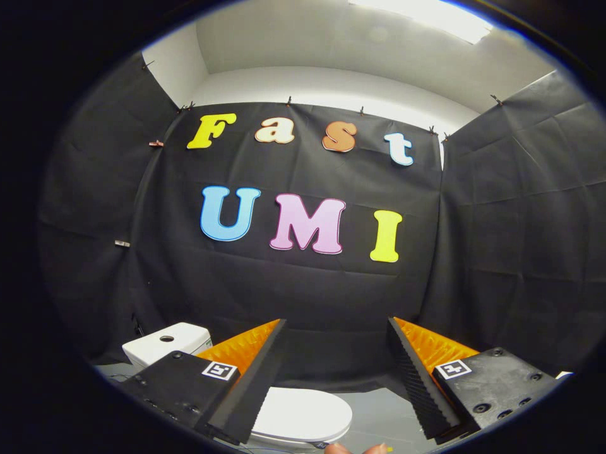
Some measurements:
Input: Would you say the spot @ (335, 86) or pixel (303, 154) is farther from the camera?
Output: The spot @ (335, 86)
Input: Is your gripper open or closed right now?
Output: Open
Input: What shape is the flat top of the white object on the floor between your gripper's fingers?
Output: Rounded, like an oval
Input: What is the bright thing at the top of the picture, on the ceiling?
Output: A ceiling light
